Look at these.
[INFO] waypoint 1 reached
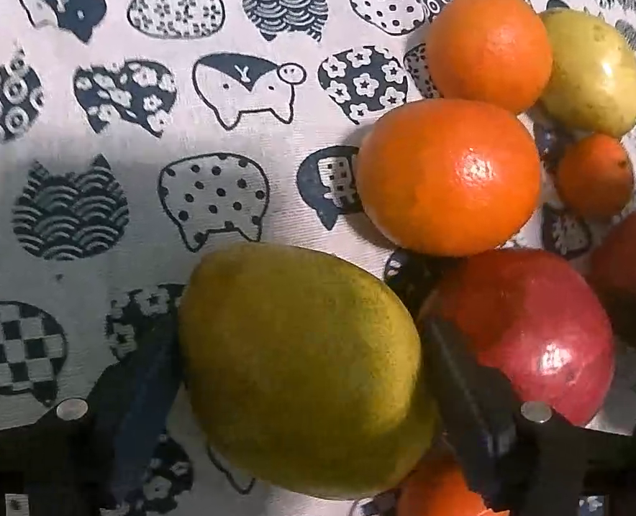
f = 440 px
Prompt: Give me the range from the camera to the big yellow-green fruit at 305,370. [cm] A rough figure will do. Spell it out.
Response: nine centimetres

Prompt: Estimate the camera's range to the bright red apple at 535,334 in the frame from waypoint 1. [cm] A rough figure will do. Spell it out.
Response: eleven centimetres

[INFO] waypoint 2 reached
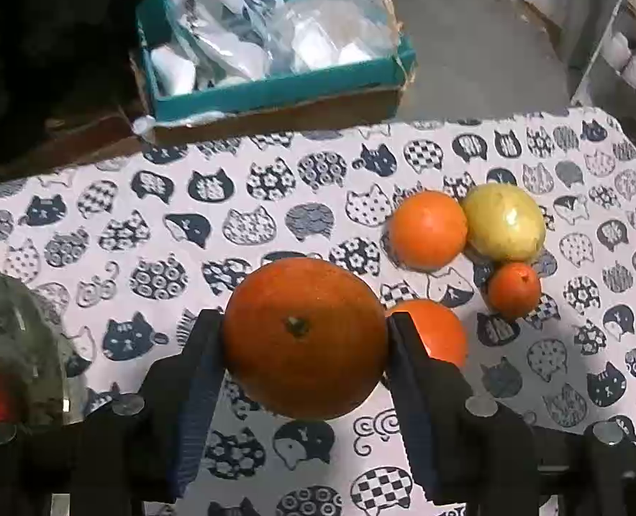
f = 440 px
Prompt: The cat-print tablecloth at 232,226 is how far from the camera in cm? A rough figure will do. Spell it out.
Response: thirty-five centimetres

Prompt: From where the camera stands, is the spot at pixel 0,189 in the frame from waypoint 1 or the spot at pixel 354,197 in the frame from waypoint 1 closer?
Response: the spot at pixel 0,189 in the frame from waypoint 1

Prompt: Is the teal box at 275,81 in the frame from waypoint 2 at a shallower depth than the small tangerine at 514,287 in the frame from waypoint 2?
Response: no

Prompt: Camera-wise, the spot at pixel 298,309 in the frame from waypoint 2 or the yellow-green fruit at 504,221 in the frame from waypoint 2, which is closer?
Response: the spot at pixel 298,309 in the frame from waypoint 2

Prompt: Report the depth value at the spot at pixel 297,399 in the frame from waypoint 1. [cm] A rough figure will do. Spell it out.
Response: nine centimetres

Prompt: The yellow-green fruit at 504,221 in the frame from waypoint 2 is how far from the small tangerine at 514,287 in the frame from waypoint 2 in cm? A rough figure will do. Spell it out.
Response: five centimetres

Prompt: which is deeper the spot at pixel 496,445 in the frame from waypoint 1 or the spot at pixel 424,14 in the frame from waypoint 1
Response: the spot at pixel 424,14 in the frame from waypoint 1

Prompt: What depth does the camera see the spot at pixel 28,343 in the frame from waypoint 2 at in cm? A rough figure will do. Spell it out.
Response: twenty-eight centimetres

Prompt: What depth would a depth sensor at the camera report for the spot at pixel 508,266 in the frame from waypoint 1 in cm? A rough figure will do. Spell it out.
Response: thirteen centimetres

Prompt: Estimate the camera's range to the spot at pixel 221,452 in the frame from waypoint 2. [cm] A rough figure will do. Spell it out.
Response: twenty-five centimetres

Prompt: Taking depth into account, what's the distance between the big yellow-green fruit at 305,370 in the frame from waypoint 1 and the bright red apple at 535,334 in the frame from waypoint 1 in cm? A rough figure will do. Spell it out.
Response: seven centimetres

